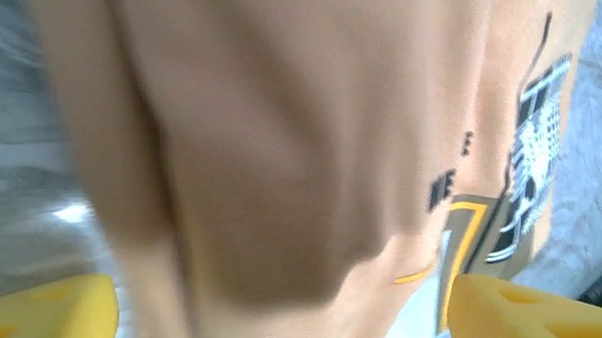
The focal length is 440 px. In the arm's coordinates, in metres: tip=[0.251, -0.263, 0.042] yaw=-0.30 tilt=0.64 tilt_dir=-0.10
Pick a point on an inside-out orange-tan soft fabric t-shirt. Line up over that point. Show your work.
Inside-out orange-tan soft fabric t-shirt: pixel (311, 62)
Spot straight below the gripper: (274, 292)
Error right in the image ≈ 0.005 m
Error up in the image ≈ 0.050 m
Image right, in the arm's axes = (cos(yaw), sin(yaw)) = (cos(-0.30), sin(-0.30)) = (0.955, -0.296)
Image up, in the arm's axes = (-sin(yaw), cos(yaw)) = (0.296, 0.955)
Move = error right · image right + error up · image up = 0.005 · (0.955, -0.296) + 0.050 · (0.296, 0.955) = (0.020, 0.046) m
Target = tip + move = (0.251, -0.263) + (0.020, 0.046) = (0.271, -0.217) m
Length of the move = √(0.020² + 0.046²) = 0.050 m
Already lined up (within 0.02 m)? 0.050 ≥ 0.02, so no
